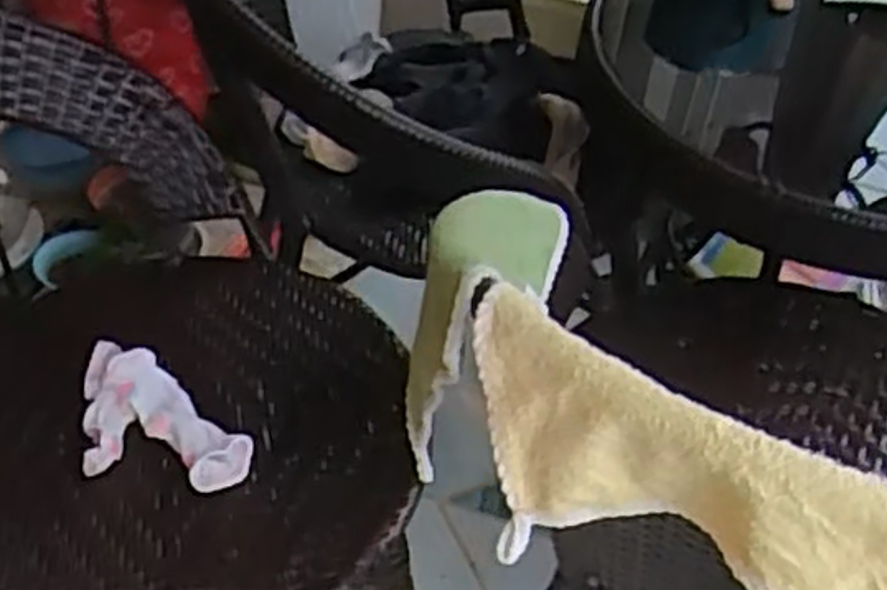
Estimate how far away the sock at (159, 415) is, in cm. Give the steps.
Endpoints: (82, 455), (253, 455)
True span ~ 14.8 cm
Span in pixels = 253 - 82 = 171 px
Focal length ~ 1040 px
Depth = focal length * true span / span in pixels = 1040 * 14.8 / 171 = 90.0 cm
